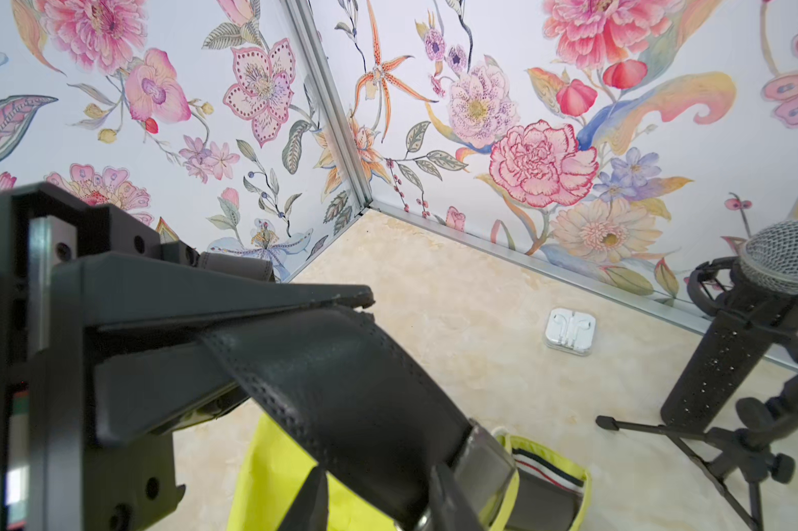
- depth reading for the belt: 8.7cm.
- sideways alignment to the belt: 0.8cm left.
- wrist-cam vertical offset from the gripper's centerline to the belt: 2.6cm up.
